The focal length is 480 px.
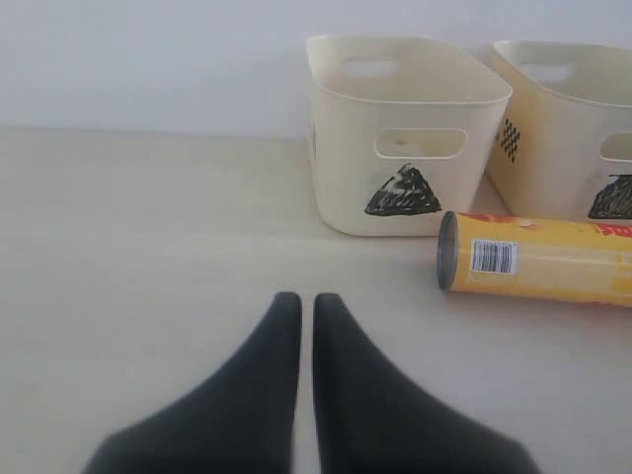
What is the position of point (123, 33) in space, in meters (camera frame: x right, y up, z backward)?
(-0.241, 0.231, -0.622)

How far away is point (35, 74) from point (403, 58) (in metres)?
0.485

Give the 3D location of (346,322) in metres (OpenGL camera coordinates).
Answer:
(0.007, -0.022, -0.099)

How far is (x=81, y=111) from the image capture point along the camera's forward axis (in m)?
0.679

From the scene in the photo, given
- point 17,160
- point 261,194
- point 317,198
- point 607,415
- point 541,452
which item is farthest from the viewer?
point 17,160

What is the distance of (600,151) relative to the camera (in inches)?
18.05

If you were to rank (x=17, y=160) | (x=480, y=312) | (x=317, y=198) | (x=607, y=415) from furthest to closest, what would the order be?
(x=17, y=160) → (x=317, y=198) → (x=480, y=312) → (x=607, y=415)

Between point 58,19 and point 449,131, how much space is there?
49.9 centimetres

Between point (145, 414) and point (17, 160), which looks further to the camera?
point (17, 160)

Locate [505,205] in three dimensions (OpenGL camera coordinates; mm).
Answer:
(223, 11, -570)

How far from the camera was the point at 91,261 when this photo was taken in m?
0.440

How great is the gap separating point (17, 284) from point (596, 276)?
462 millimetres

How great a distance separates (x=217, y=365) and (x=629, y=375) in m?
0.293

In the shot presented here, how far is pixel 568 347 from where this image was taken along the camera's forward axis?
0.373 m

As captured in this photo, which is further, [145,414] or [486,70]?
[486,70]

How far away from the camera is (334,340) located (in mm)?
90

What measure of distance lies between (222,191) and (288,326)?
0.478m

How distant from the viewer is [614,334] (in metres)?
0.386

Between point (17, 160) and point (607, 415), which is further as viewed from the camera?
point (17, 160)

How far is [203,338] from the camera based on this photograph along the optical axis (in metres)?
0.365

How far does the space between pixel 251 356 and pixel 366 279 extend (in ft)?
1.170

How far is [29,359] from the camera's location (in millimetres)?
344

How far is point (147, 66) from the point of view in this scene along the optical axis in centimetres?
64.6
